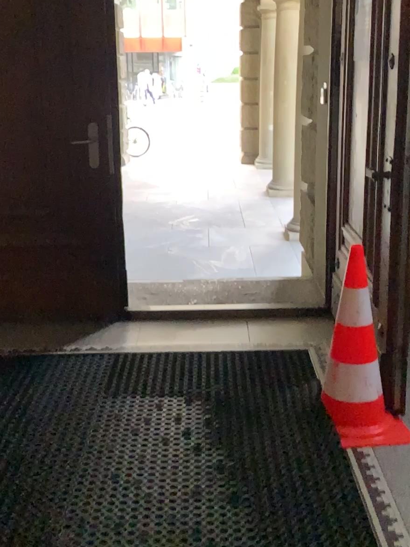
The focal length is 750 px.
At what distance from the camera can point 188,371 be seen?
142 inches

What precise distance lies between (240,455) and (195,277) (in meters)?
1.92

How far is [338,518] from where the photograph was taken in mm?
2452

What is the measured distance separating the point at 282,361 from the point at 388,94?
147 centimetres

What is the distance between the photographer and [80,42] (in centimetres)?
384

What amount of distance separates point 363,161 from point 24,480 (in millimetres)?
1793

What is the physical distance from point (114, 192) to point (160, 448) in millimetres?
1758

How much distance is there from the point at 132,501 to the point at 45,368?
48.9 inches

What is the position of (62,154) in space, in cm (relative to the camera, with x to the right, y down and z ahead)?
(-77, -64, 402)

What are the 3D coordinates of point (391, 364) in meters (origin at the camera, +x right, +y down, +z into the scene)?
(0.77, 0.37, 3.09)

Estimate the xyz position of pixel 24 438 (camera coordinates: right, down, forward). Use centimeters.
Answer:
(-71, 65, 300)

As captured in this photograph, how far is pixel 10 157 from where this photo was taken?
4.05 meters

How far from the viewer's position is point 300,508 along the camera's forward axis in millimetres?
2520

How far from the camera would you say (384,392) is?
310cm

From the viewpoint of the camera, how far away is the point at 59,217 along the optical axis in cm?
412

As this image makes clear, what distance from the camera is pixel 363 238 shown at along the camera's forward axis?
300 cm

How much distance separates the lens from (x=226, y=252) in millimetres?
4865
